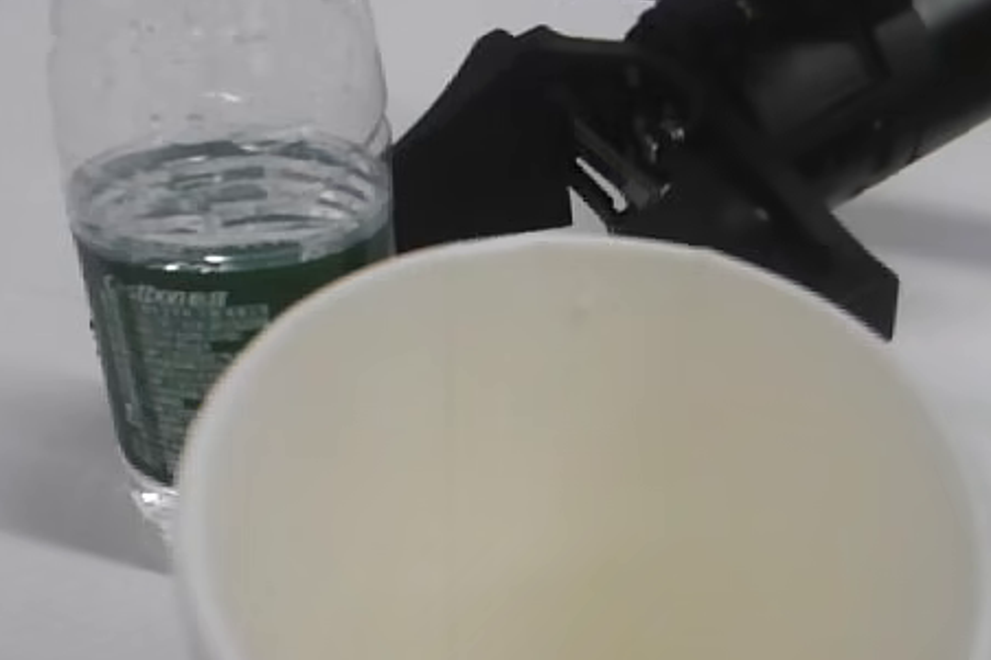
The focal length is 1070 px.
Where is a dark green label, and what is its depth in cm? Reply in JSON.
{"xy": [169, 327], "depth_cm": 19.4}
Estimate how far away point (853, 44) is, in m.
0.248
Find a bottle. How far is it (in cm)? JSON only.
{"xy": [220, 95], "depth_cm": 18.5}
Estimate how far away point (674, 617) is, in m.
0.131
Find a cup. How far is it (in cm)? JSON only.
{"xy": [584, 588], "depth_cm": 13.5}
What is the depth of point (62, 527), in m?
0.252
